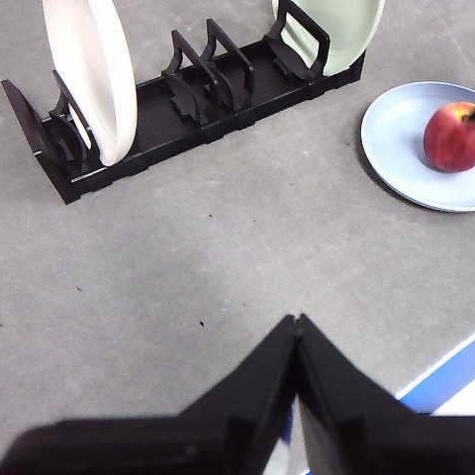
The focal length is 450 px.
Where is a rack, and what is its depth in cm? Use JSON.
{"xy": [212, 98], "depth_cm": 55.0}
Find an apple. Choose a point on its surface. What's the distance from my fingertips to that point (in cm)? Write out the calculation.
Where the fingertips would meet: pixel (299, 346), depth ≈ 12.3 cm
Apple: pixel (458, 142), depth ≈ 48.0 cm
Ahead = object depth - fingertip depth = 48.0 - 12.3 = 35.7 cm
Right of the fingertips ≈ 17.3 cm
Down from the fingertips ≈ -13.1 cm
Total distance = √(ahead² + right² + down²) = √(35.7² + 17.3² + (-13.1)²) = 41.8 cm
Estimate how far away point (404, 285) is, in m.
0.45
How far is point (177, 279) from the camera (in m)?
0.44
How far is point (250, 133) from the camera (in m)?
0.55
